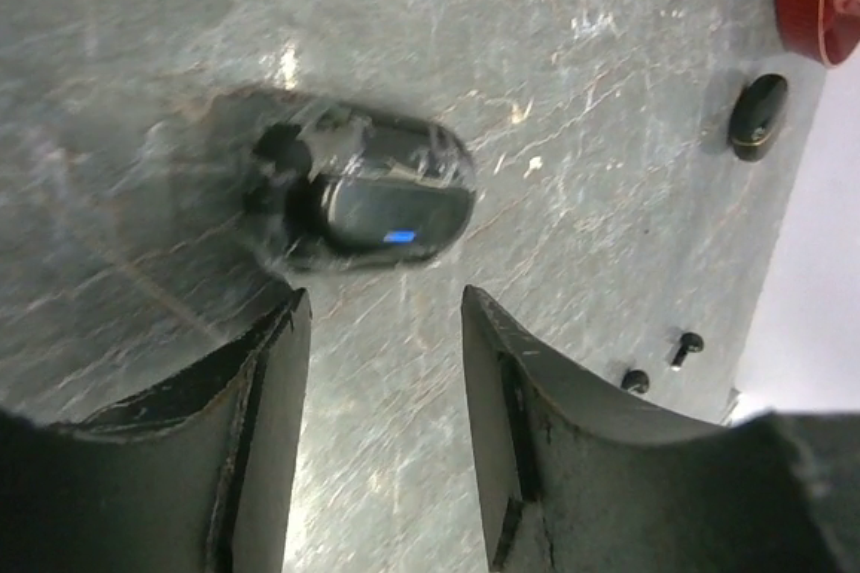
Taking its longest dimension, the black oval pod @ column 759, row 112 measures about 2.1 inches.
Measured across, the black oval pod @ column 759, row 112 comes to 1.2 inches.
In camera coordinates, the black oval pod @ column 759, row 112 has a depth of 14.1 inches.
